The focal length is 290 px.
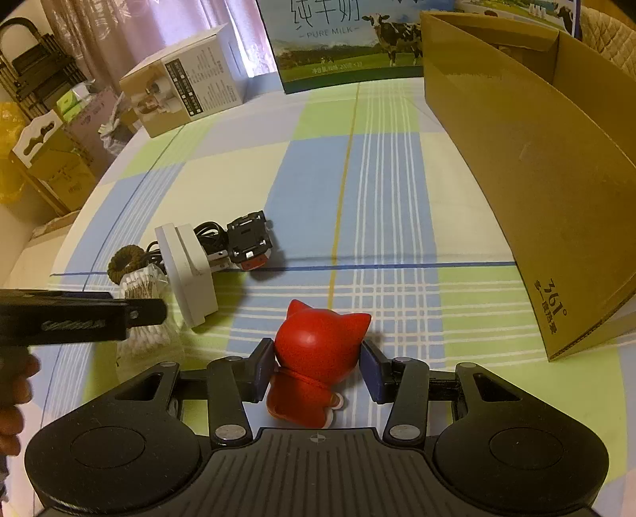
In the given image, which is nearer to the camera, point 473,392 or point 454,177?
point 473,392

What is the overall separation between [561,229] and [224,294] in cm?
23.4

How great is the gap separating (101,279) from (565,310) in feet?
1.33

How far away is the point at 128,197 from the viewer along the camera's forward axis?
0.34 meters

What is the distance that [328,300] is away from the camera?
204 mm

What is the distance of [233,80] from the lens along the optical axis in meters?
0.37

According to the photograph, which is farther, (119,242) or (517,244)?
(119,242)

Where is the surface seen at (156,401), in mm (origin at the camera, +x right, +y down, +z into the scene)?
(-41, 32, 63)

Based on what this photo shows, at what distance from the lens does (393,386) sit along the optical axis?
95mm

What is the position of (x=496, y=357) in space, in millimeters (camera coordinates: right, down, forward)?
(112, 51, 157)

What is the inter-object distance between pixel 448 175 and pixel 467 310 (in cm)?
13.5

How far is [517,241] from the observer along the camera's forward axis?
17.7 centimetres

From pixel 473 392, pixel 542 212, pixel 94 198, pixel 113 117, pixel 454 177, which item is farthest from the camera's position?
pixel 113 117

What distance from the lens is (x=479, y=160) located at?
21.6 centimetres

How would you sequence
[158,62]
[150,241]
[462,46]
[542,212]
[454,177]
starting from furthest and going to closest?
[158,62]
[150,241]
[454,177]
[462,46]
[542,212]

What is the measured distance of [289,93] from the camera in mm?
395

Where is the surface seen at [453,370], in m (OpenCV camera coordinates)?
(0.082, 0.057, 0.160)

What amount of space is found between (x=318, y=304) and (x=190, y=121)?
16.21 inches

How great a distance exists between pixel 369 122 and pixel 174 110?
1.056ft

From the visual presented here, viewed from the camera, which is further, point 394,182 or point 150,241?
point 150,241

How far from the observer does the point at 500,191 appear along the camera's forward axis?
0.19 m

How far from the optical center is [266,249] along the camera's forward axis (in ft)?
0.68

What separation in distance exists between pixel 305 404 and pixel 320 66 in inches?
17.00
